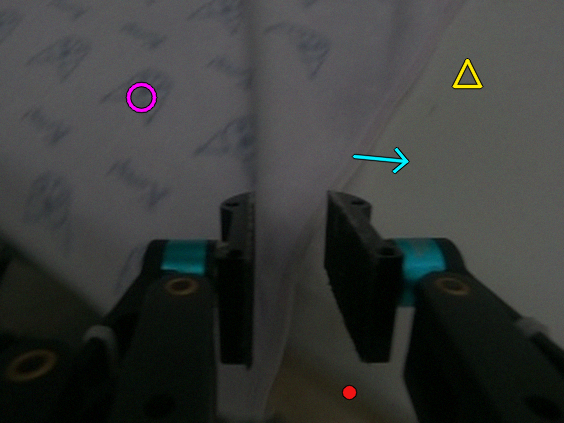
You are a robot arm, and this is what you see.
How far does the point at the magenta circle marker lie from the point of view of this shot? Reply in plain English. It's 6.1 inches away.
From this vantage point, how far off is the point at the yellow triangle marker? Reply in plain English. 6.1 inches from the camera.
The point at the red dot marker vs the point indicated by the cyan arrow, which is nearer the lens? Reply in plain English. The point at the red dot marker.
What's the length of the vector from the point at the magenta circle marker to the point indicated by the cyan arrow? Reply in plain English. Looks like 4.2 inches.
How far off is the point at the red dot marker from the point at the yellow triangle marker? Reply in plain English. My estimate is 4.9 inches.
